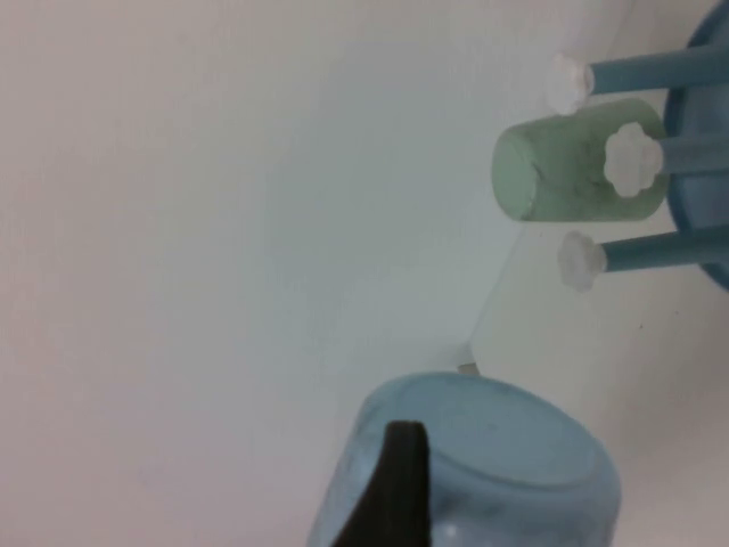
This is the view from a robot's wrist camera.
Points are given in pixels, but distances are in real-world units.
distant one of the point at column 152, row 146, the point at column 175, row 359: The point at column 175, row 359.
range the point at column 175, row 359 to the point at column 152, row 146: 22.5 cm.
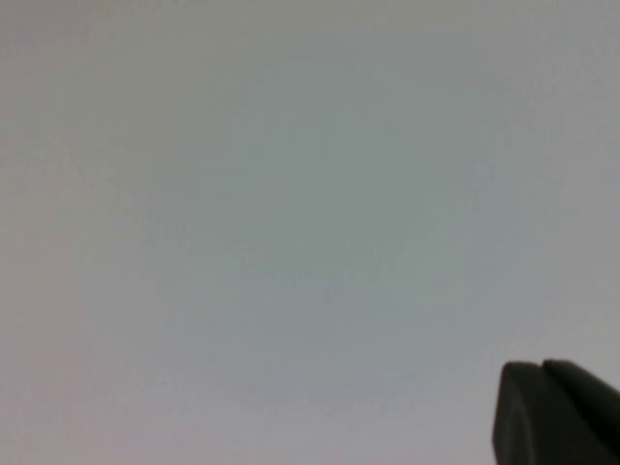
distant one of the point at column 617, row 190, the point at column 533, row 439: The point at column 617, row 190.
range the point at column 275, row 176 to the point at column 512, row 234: 17.6 cm.
